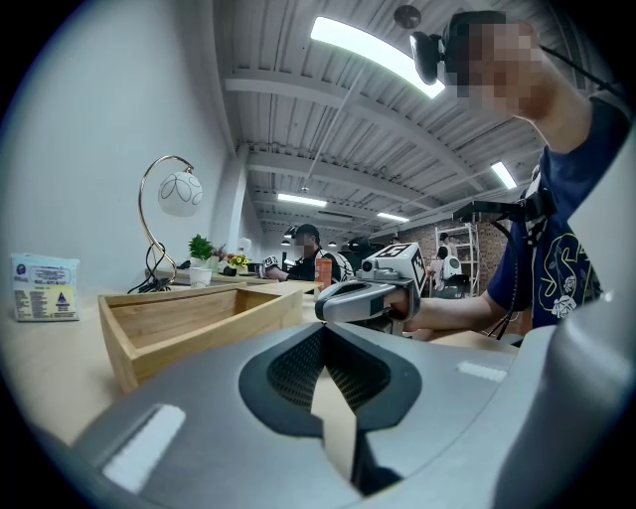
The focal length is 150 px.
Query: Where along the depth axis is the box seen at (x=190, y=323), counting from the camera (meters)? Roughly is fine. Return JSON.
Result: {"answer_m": 0.2}
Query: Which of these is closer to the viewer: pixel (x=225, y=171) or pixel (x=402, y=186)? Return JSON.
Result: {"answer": "pixel (x=225, y=171)"}
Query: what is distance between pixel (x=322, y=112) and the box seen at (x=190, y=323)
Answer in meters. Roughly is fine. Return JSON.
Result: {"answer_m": 2.4}
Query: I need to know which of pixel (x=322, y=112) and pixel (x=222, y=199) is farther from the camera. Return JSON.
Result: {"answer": "pixel (x=222, y=199)"}
